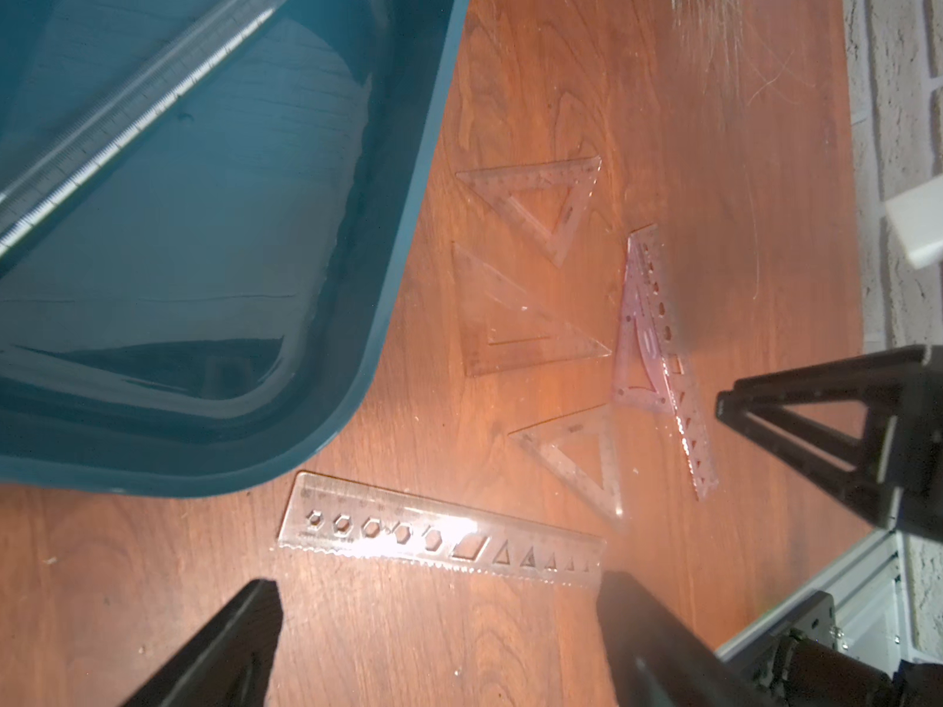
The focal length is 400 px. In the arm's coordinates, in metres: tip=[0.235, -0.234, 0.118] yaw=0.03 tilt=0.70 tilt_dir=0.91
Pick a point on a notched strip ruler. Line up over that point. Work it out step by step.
Notched strip ruler: at (347, 519)
Spot straight below the gripper: (338, 484)
Error right in the image ~ 0.005 m
Error up in the image ~ -0.015 m
Image right, in the arm's axes = (cos(yaw), sin(yaw)) = (cos(0.03), sin(0.03)) = (1.000, 0.030)
Image up, in the arm's axes = (-sin(yaw), cos(yaw)) = (-0.030, 1.000)
Move = error right * image right + error up * image up = 0.005 * (1.000, 0.030) + (-0.015) * (-0.030, 1.000) = (0.005, -0.015) m
New position = tip + move = (0.235, -0.234) + (0.005, -0.015) = (0.240, -0.249) m
Distance to move = sqrt(0.005**2 + (-0.015)**2) = 0.016 m
Lined up to begin with (within 0.02 m)? 0.016 < 0.02, so yes
